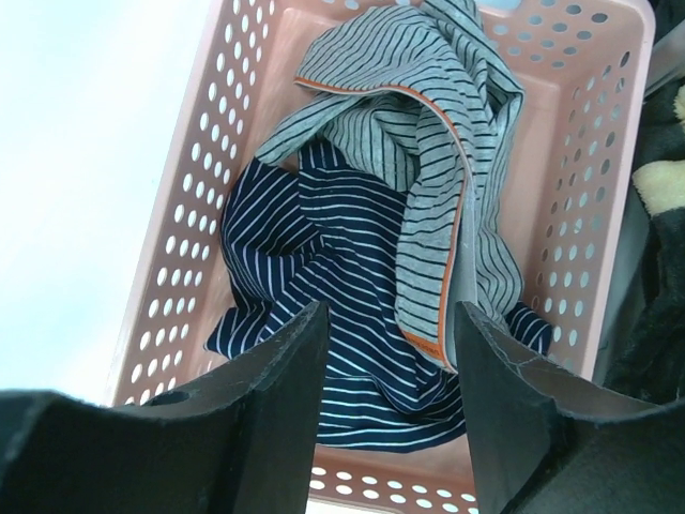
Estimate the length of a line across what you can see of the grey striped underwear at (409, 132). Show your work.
Actual size ~ 16.3 cm
Edge pixels: (326, 32), (512, 257)
Size in the image = sqrt((512 - 326)**2 + (257 - 32)**2) = 292 px
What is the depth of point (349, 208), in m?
0.244
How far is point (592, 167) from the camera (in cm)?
25.0
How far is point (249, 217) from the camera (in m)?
0.255
